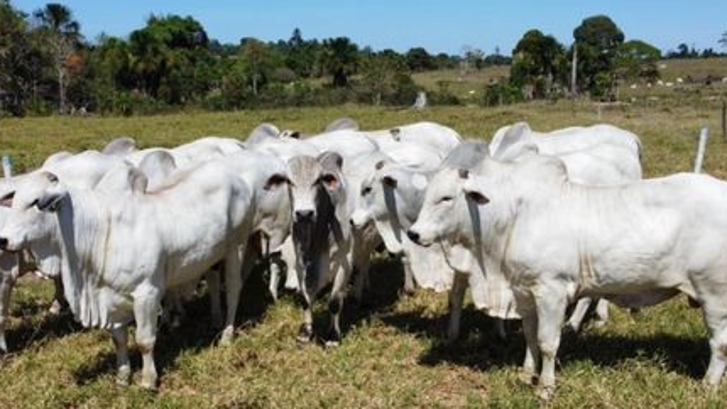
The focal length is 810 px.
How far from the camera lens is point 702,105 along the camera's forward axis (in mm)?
32611

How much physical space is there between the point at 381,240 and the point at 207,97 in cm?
4157

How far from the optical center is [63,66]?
47621 millimetres

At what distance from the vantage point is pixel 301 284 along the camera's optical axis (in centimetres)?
663

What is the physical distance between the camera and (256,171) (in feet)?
22.7

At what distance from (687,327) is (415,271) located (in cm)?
228

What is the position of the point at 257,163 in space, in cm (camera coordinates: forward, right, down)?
(700, -92, -36)

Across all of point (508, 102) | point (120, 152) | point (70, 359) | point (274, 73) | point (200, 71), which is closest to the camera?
point (70, 359)

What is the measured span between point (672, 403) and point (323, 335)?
2931 millimetres

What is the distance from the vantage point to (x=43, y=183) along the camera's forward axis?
5.31 meters

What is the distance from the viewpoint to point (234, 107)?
138ft

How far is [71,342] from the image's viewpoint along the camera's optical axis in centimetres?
664

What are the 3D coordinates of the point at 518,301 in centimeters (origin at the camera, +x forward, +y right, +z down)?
(549, 105, 66)

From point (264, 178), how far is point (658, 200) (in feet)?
10.7

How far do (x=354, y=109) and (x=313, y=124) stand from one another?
8640 mm

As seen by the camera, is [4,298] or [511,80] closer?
[4,298]

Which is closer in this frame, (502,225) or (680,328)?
(502,225)

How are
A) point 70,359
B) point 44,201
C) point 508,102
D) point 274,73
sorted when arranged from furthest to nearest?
point 274,73 > point 508,102 > point 70,359 > point 44,201

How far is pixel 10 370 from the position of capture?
19.8 feet

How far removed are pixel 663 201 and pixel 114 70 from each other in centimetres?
4583

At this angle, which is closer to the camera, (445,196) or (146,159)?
(445,196)

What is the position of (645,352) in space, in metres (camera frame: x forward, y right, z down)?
(6.15, 2.15, 1.13)

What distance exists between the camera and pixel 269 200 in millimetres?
6995
